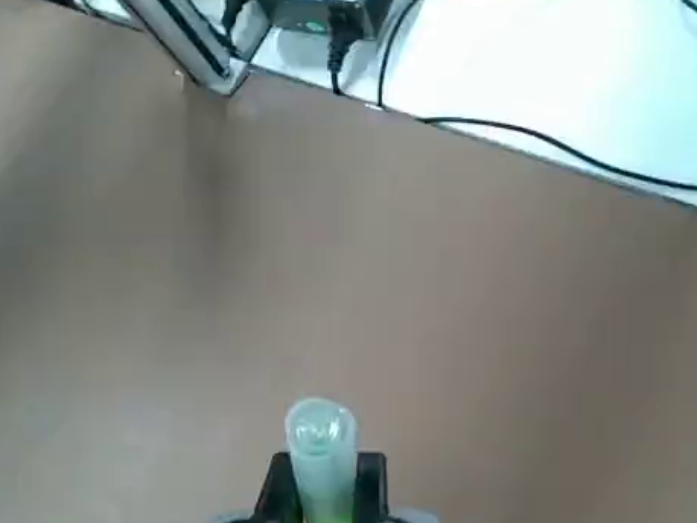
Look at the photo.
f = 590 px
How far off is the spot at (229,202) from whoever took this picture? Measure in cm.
Its depth is about 56.2 cm.
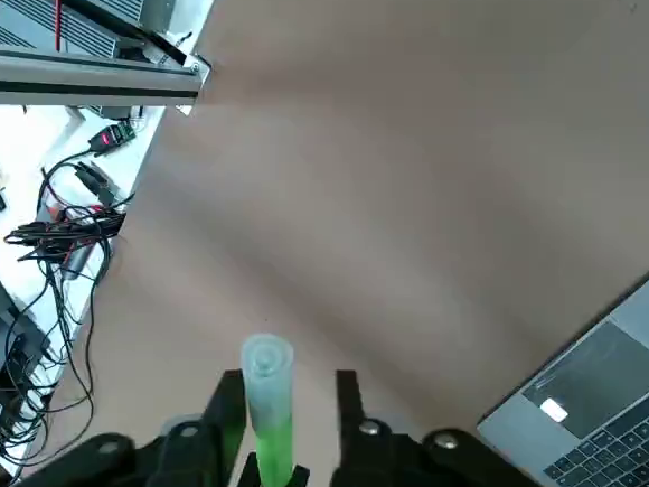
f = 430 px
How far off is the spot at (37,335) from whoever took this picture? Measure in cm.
Its depth is about 90.8 cm.
